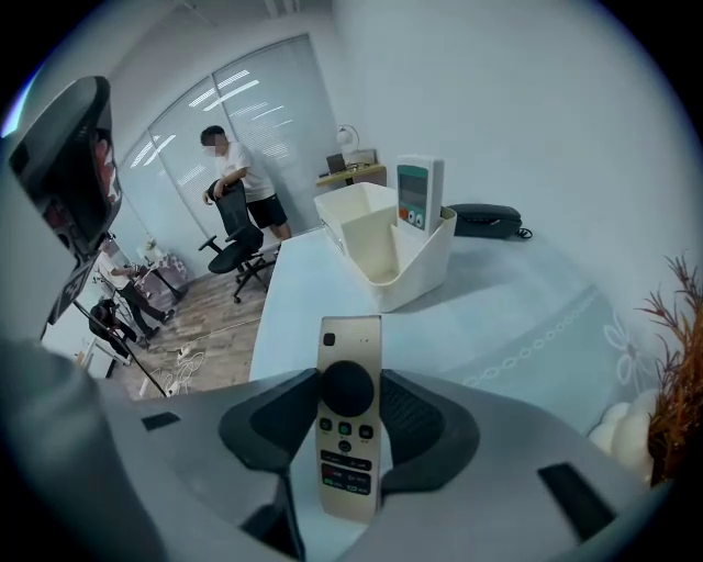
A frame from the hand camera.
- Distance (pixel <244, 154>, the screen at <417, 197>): 183.3 cm
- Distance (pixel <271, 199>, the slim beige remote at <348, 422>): 195.1 cm
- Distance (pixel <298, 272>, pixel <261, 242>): 149.8 cm
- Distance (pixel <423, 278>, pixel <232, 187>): 178.7 cm
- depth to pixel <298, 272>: 32.8 cm
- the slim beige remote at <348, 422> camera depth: 8.8 cm
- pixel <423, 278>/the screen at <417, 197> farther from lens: pixel <423, 278>
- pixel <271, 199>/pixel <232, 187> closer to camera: pixel <232, 187>
